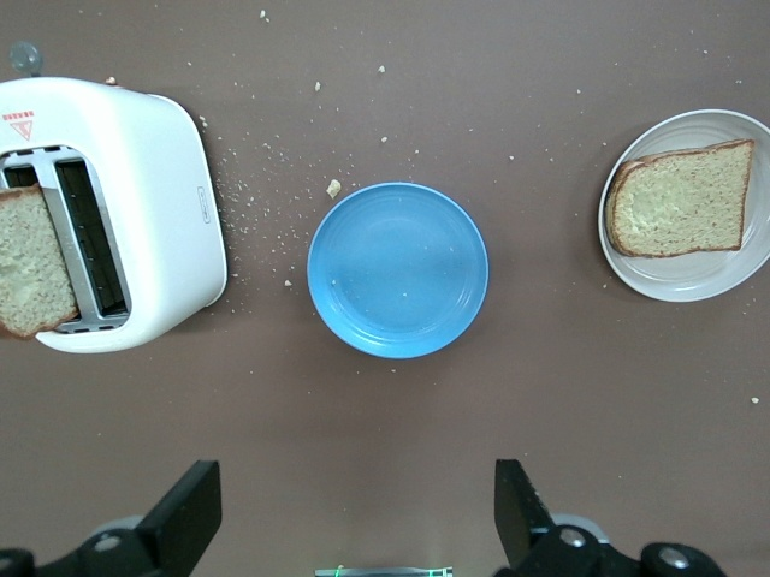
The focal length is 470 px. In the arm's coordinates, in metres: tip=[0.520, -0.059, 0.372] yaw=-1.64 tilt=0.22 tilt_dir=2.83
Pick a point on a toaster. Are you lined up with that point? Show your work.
Toaster: pixel (143, 194)
Where the gripper would land: (396, 249)
Error right in the image ≈ -0.199 m
Error up in the image ≈ 0.078 m
Image right, in the arm's axes = (cos(yaw), sin(yaw)) = (cos(-1.64), sin(-1.64)) = (-0.069, -0.998)
Image up, in the arm's axes = (-sin(yaw), cos(yaw)) = (0.998, -0.069)
Move = error right × image right + error up × image up = -0.199 × (-0.069, -0.998) + 0.078 × (0.998, -0.069) = (0.092, 0.193) m
New position = tip + move = (0.520, -0.059) + (0.092, 0.193) = (0.612, 0.134) m
Distance to move = √(0.092² + 0.193²) = 0.214 m
Lined up (within 0.02 m)? 0.214 ≥ 0.02, so no
